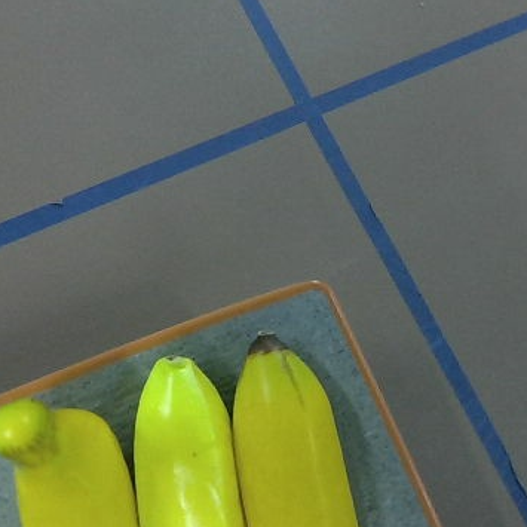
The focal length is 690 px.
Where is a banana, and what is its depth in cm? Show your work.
Position in the image: (71, 474)
Opposite edges: (21, 525), (134, 501)
Apparent size = √((134 − 21)² + (525 − 501)²) = 116 px
Real size ≈ 3.5 cm
Depth = focal length × real size / apparent size = 690 × 3.5 / 116 = 20.8 cm
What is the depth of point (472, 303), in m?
0.365
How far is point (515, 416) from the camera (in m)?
0.357
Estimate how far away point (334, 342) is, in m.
0.273
